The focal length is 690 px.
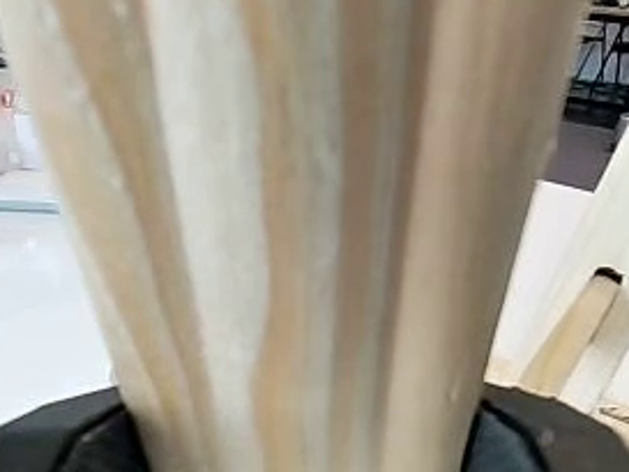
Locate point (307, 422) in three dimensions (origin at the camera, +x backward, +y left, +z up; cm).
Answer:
(-7.6, 0.1, -2.1)

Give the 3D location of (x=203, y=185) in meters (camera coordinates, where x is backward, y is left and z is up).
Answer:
(-0.062, 0.010, 0.004)

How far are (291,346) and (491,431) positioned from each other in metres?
0.03

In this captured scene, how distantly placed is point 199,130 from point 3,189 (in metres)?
0.71

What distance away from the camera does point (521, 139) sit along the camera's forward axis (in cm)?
6.3

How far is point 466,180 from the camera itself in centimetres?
6.4

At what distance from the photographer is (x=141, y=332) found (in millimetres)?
72

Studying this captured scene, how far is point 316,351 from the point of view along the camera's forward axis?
7.1 centimetres

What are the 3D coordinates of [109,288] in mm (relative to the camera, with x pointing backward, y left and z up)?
(-70, 21, -5)

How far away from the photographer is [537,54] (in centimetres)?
5.9

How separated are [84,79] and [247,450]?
1.74 inches

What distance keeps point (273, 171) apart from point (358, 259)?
0.039 feet

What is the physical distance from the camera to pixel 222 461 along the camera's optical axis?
0.08m

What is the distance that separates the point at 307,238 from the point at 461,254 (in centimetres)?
1.5

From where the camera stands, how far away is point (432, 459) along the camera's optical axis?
0.08m

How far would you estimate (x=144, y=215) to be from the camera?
0.210 feet

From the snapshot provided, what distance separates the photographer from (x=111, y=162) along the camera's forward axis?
62 mm
